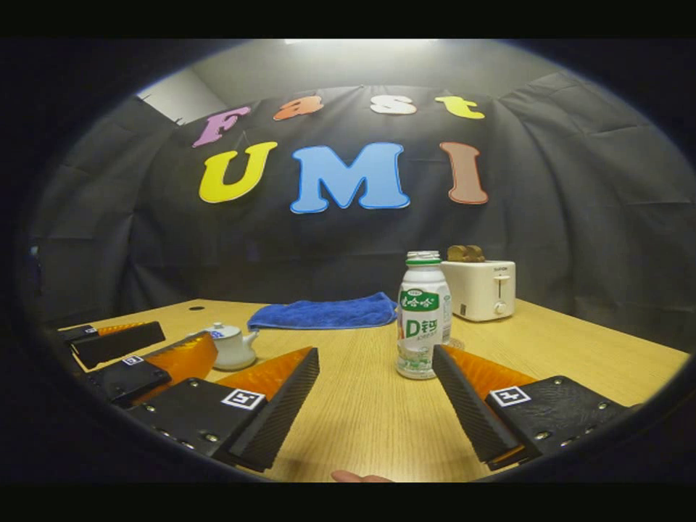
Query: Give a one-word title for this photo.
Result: Tabletop
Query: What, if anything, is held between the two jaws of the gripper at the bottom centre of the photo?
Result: The gripper isn't holding anything; its jaws are open.
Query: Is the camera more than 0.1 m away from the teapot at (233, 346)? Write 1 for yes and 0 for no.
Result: 1
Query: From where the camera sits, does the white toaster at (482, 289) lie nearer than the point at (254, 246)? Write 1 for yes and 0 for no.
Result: 1
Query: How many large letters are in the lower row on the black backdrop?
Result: Three letters
